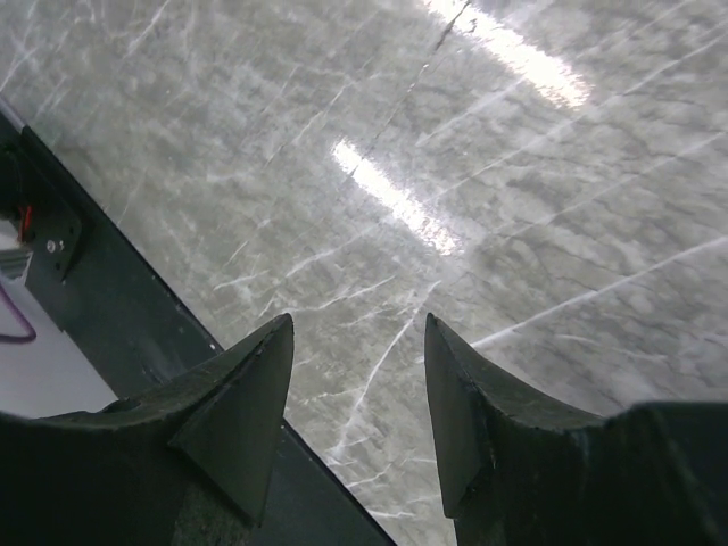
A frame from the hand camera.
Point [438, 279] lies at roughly 23.9 centimeters from the camera.
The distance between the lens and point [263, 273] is 29.2 centimeters.
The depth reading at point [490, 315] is 23.0 centimeters.
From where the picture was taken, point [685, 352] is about 19.4 centimeters away.
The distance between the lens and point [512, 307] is 22.4 centimeters.
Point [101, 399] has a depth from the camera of 38.7 centimeters.
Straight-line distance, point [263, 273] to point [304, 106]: 10.8 centimeters.
